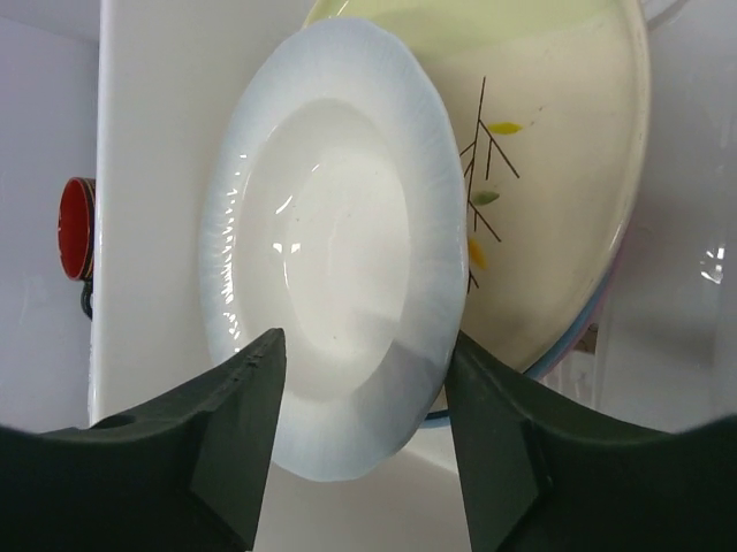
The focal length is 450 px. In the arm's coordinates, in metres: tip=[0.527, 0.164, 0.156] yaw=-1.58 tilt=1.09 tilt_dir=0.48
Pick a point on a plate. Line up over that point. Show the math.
Plate: at (334, 238)
Where the gripper would land: (427, 332)
Gap right in the picture ~ -0.047 m
Gap up in the picture ~ 0.040 m
Picture right, in the arm's axes = (cos(yaw), sin(yaw)) = (cos(-1.58), sin(-1.58)) = (-0.009, -1.000)
Picture up, in the arm's axes = (-sin(yaw), cos(yaw)) = (1.000, -0.009)
Move = gap right * picture right + gap up * picture up = -0.047 * (-0.009, -1.000) + 0.040 * (1.000, -0.009) = (0.040, 0.047) m
Goal = tip + move = (0.527, 0.164) + (0.040, 0.047) = (0.567, 0.211) m
Length of the move = sqrt(0.040**2 + 0.047**2) = 0.062 m
Lined up already (within 0.02 m)? 0.062 >= 0.02, so no
